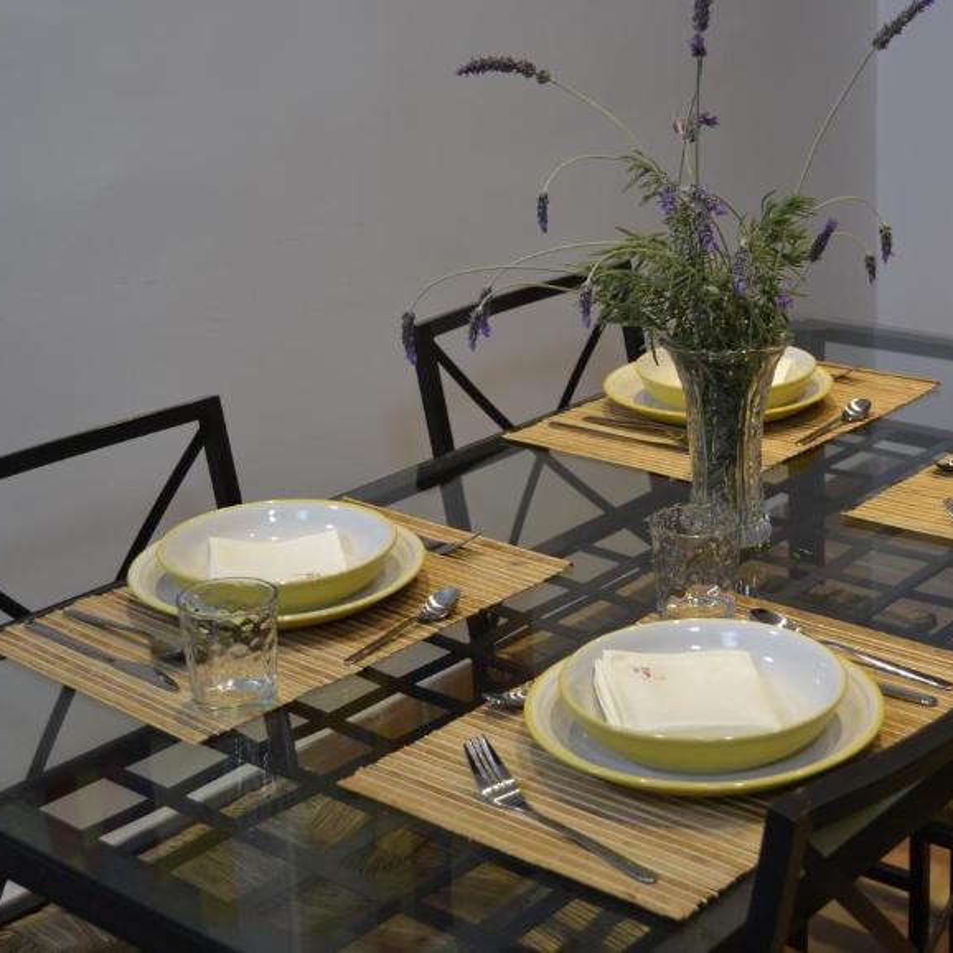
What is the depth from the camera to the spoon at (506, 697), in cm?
153.9
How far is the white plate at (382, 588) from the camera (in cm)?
176.7
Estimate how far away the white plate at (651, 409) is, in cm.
229.5
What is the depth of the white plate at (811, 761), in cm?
141.1
